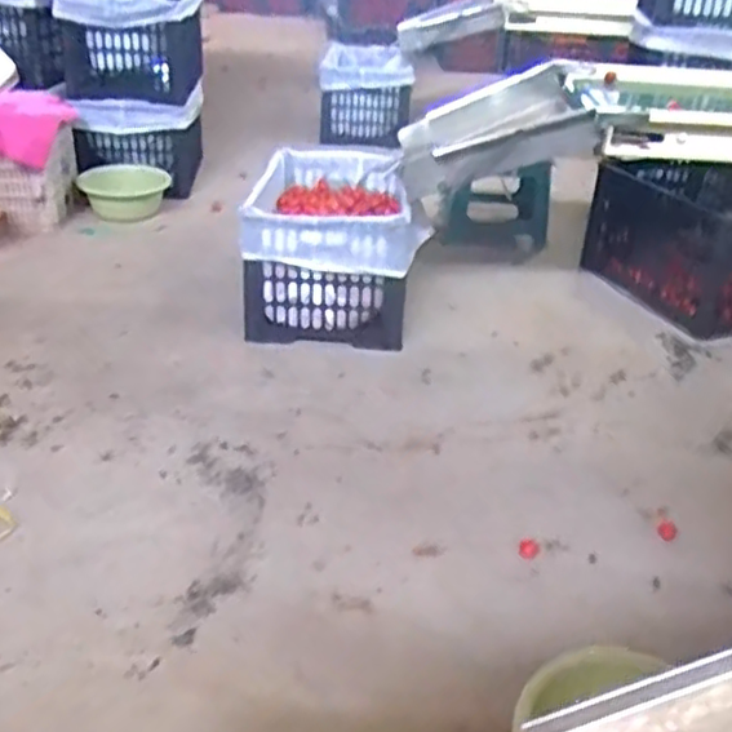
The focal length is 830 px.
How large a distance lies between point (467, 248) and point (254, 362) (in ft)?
3.026

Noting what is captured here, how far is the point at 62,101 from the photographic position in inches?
94.92

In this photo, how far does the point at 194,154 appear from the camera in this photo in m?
2.534

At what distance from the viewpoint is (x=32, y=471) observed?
53.45 inches

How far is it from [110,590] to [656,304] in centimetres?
125.7

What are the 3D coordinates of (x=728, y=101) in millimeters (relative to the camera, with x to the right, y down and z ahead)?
(837, -611, 1905)

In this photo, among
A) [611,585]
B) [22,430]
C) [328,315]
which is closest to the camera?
[611,585]

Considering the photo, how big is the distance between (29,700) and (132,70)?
181.9 centimetres

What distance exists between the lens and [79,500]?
130.5 centimetres

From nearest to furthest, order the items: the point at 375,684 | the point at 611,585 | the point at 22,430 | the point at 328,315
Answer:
the point at 375,684, the point at 611,585, the point at 22,430, the point at 328,315

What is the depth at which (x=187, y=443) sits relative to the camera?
1.427m

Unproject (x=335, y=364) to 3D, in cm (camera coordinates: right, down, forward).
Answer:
(-6.3, -0.3, 167.7)

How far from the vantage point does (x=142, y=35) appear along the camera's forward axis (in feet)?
7.256

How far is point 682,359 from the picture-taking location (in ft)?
5.562

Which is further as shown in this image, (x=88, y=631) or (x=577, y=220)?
(x=577, y=220)

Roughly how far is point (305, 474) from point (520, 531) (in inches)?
14.22

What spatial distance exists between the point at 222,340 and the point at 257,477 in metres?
0.444

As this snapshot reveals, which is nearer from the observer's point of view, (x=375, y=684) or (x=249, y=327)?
(x=375, y=684)

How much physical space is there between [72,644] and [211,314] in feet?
2.891

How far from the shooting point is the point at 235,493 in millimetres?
1309

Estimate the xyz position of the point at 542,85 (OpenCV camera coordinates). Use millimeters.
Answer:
(399, -632, 1858)

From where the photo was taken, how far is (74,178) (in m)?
2.272

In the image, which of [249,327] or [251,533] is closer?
[251,533]
